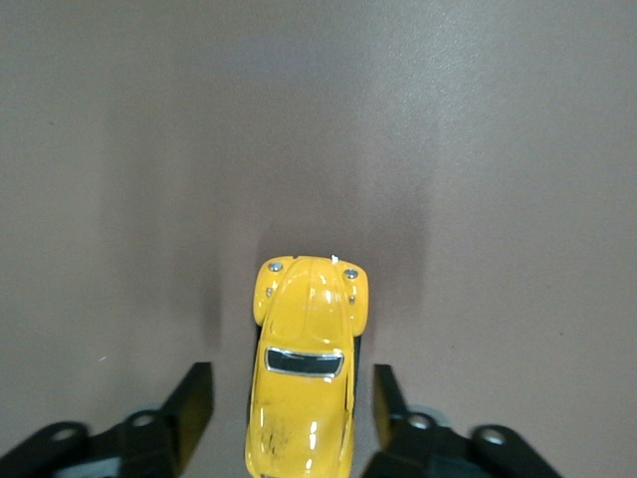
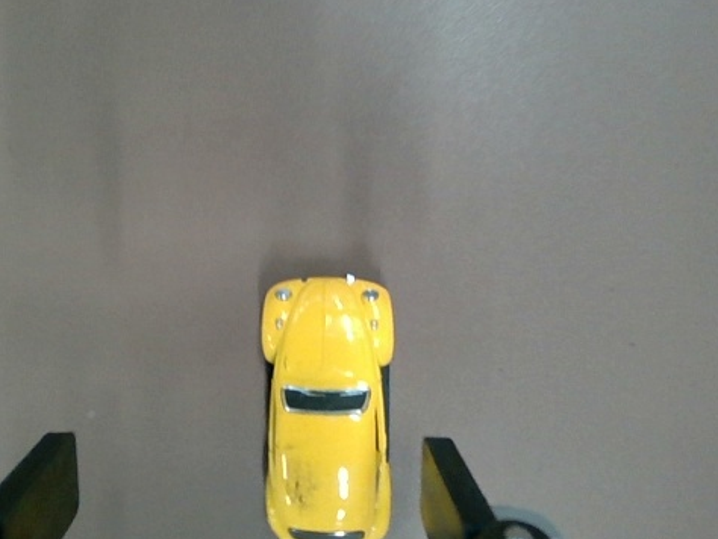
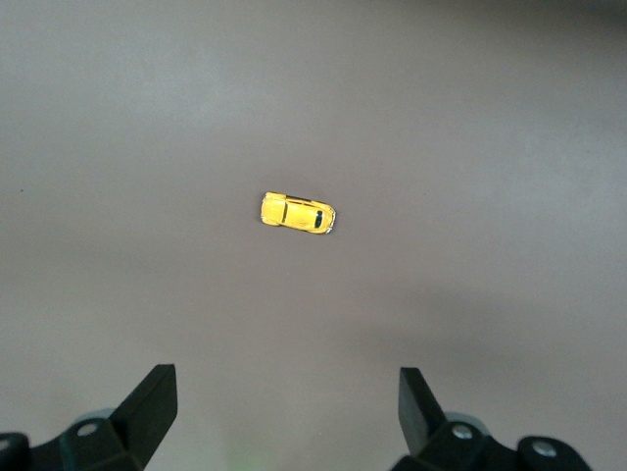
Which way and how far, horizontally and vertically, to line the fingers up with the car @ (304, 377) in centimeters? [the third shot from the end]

right by 0.4, up by 1.1

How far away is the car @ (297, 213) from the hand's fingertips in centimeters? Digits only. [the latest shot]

39.4

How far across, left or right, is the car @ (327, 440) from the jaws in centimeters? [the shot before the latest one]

right by 2.3

